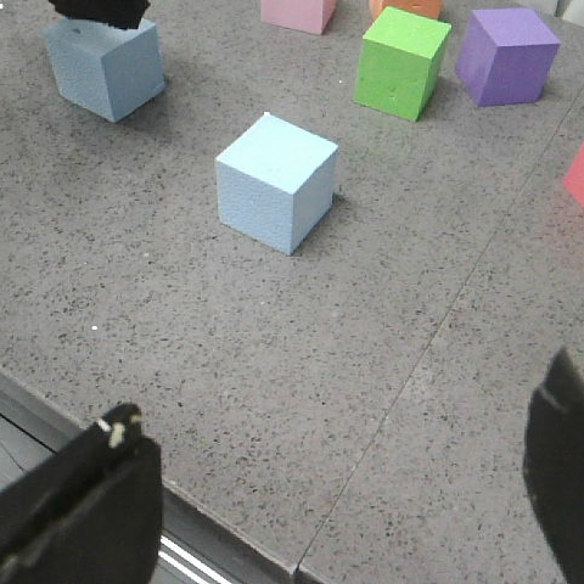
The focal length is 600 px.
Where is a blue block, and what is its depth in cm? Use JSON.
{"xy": [106, 67], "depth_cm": 45.2}
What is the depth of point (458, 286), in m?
0.413
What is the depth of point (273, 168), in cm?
38.4
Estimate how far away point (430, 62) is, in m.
0.481
